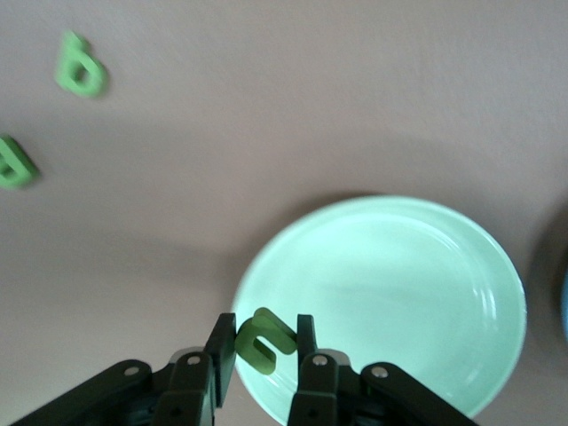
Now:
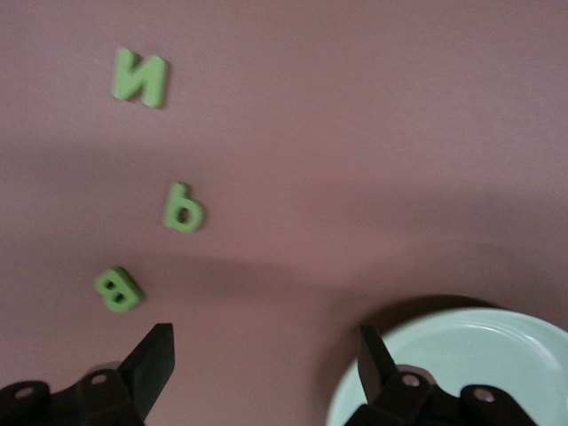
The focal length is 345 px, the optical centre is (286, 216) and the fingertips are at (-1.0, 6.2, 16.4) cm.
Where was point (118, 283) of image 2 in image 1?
[6, 154]
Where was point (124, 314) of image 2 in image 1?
[14, 192]
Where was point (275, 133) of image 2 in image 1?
out of view
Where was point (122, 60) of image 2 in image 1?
out of view
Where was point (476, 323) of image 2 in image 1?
[383, 211]
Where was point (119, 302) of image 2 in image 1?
[7, 176]
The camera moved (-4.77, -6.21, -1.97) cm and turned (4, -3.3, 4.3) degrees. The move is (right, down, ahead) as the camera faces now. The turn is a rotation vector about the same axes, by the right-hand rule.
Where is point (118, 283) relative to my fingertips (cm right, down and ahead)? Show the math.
Same point in image 1: (6, 154)
Lens distortion: small
Without the rotation = (6, 154) rotated by (-4, 3.3, -4.3) degrees = (37, 200)
Disparity in y = 200 − 283 = -83 px
Pixels from centre = 200 − 216 = -16 px
Depth = (focal length × move down − pixels from centre × move ahead) ÷ disparity = (345 × (-6.21) − (-16) × (-1.97)) ÷ (-83) = (-2142.45 − 31.52) ÷ (-83) = -2173.97 ÷ (-83) = 26.2 cm
Right of the camera = (x − centre x) × depth ÷ focal length = (118 − 286) × 26.2 ÷ 345 = -12.8 cm
Down from the camera = (y − centre y) × depth ÷ focal length = (283 − 216) × 26.2 ÷ 345 = 5.1 cm
Offset = (right, down, depth) − fingertips = (-12.8, 5.1, 26.2) − (-1.0, 6.2, 16.4) = (-11.8, -1.1, 9.8) cm
If I closed now, would that point be between the fingertips? no
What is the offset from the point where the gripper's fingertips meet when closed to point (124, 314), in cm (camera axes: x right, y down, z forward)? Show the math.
Same point in image 1: (14, 192)
Lens distortion: small
Without the rotation = (14, 192) rotated by (-4, 3.3, -4.3) degrees = (45, 235)
Disparity in x = 45 − 124 = -79 px
Pixels from centre = 45 − 286 = -241 px
Depth = (focal length × move right − pixels from centre × move ahead) ÷ disparity = (345 × (-4.77) − (-241) × (-1.97)) ÷ (-79) = (-1645.65 − 474.77) ÷ (-79) = -2120.42 ÷ (-79) = 26.8 cm
Right of the camera = (x − centre x) × depth ÷ focal length = (124 − 286) × 26.8 ÷ 345 = -12.6 cm
Down from the camera = (y − centre y) × depth ÷ focal length = (314 − 216) × 26.8 ÷ 345 = 7.6 cm
Offset = (right, down, depth) − fingertips = (-12.6, 7.6, 26.8) − (-1.0, 6.2, 16.4) = (-11.6, 1.4, 10.4) cm
If I closed now, would that point be between the fingertips? no
